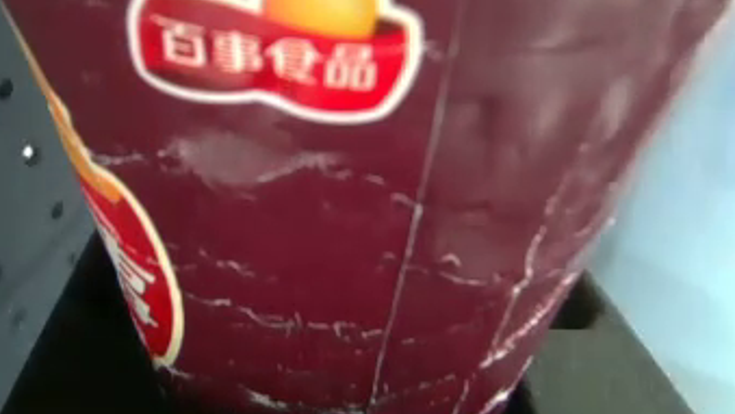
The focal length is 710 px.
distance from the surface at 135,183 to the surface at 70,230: 154 millimeters
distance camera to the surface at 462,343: 65 millimeters
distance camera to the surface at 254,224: 53 millimeters
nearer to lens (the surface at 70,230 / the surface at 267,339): the surface at 267,339
